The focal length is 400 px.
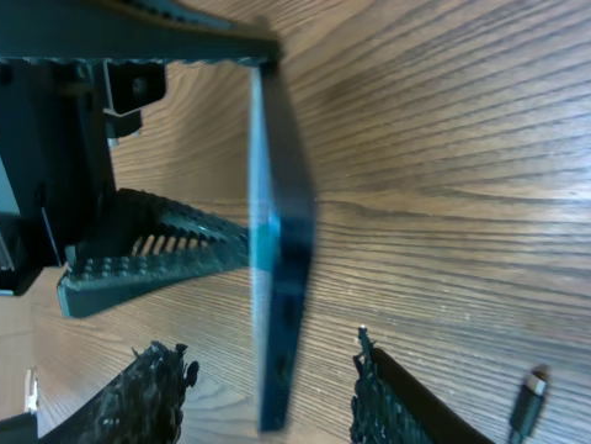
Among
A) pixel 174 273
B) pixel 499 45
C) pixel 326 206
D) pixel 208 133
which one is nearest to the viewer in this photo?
pixel 174 273

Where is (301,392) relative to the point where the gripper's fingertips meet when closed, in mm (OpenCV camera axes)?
(9, 89, 194)

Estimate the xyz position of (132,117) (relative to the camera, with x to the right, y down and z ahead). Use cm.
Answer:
(-8.6, -5.5, 20.4)

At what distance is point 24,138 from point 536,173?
0.208 metres

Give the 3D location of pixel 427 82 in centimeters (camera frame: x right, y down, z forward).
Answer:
(7.2, -7.7, 22.3)

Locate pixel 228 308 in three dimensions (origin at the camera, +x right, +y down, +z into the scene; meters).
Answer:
(-0.058, 0.074, 0.339)

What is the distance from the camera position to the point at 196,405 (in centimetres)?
37.6

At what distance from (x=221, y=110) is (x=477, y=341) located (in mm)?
257

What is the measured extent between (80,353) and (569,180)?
61.4cm

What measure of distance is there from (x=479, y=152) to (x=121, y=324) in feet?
1.430

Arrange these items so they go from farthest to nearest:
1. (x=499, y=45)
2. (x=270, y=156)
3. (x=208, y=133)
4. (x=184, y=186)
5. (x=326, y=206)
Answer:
1. (x=184, y=186)
2. (x=208, y=133)
3. (x=326, y=206)
4. (x=499, y=45)
5. (x=270, y=156)

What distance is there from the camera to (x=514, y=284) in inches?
7.81

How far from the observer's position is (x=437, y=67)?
219mm

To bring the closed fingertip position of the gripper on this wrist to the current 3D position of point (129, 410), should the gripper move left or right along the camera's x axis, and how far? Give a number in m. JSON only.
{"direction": "left", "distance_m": 0.021}

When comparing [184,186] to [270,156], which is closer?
[270,156]

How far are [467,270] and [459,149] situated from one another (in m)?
0.063

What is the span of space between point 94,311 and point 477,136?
195 millimetres

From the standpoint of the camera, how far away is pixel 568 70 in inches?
7.16

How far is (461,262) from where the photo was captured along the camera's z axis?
214 mm

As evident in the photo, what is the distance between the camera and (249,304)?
0.322 metres

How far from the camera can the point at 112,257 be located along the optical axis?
0.154 metres

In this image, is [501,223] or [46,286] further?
[46,286]

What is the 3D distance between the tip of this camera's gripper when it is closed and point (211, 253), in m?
0.070

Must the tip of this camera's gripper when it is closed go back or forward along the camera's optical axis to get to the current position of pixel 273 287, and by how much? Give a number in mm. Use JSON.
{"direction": "back", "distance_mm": 30}

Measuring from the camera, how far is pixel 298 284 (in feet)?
0.213

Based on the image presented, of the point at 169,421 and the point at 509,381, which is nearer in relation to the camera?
the point at 169,421

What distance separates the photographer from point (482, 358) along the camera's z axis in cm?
20.9
